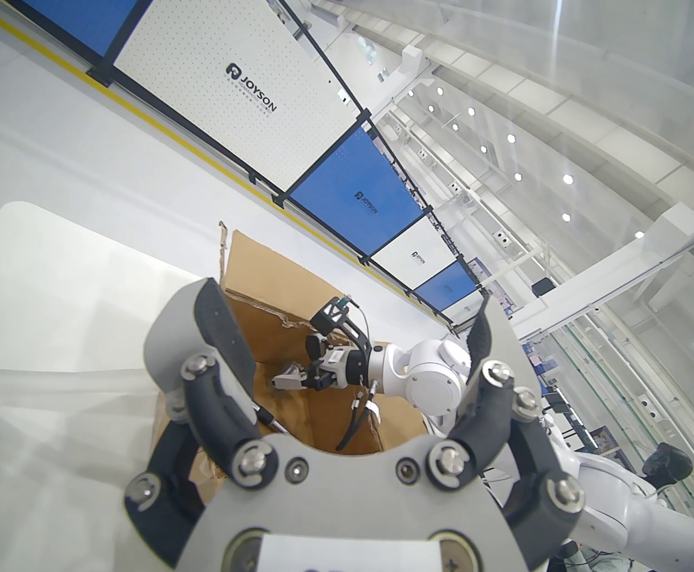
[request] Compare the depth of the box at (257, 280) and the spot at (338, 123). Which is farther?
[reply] the spot at (338, 123)
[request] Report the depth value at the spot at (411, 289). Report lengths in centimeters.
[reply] 444.3cm
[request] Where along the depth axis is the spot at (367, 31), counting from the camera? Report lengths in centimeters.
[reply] 894.5cm
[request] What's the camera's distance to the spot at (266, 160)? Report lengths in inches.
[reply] 88.1in
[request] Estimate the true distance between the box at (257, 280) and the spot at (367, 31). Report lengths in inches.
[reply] 492.8in
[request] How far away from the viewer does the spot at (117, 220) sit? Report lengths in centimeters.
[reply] 113.1cm
